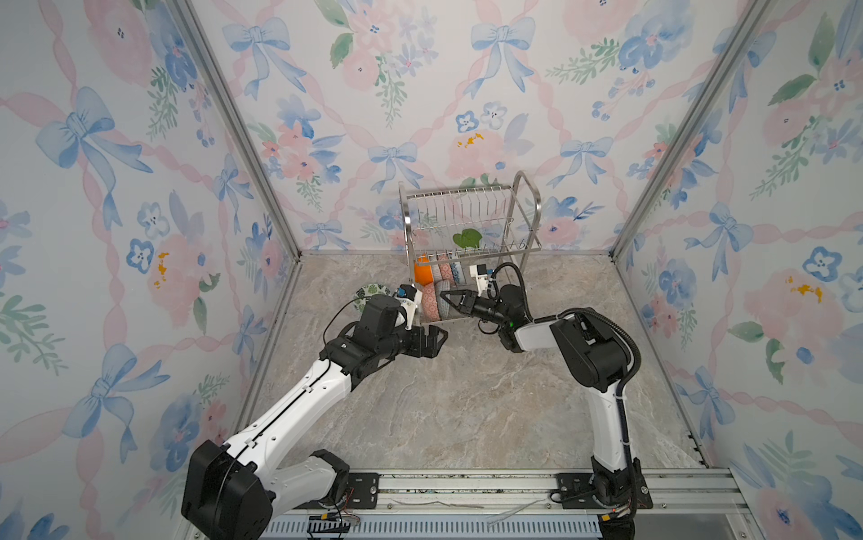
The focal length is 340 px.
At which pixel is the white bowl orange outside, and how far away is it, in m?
(424, 276), 1.009 m
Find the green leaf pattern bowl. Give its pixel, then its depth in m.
(362, 293), 1.060 m
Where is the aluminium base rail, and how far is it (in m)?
(687, 493), 0.769 m
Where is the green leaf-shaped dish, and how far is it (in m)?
(469, 237), 0.882 m
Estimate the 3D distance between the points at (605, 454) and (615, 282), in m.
0.672
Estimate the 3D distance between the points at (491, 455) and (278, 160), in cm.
99.9
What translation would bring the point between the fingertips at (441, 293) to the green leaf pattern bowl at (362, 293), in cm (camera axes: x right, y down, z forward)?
-24.9, 0.2, 12.6
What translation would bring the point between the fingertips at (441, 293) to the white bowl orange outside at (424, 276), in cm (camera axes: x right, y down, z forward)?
-5.0, -4.9, 7.5
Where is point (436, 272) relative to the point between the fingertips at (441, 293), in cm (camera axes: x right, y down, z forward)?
-1.4, -6.3, 7.0
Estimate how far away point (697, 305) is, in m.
0.896
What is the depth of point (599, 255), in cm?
124.1
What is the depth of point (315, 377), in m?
0.513
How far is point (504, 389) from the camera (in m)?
0.911
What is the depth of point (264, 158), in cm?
98.1
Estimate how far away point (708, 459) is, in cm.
84.4
